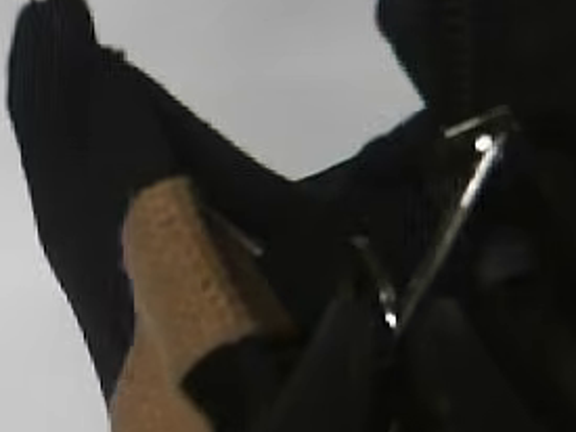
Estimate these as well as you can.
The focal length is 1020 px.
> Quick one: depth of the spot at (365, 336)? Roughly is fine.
4 inches
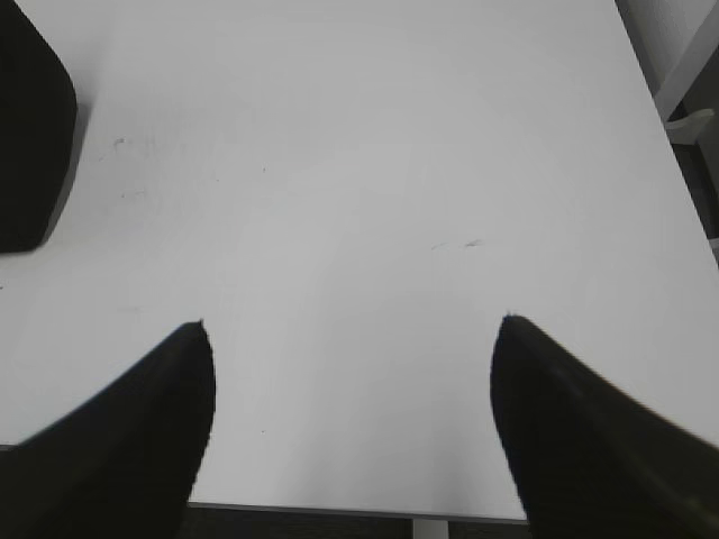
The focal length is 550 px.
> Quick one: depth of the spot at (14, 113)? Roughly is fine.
13 inches
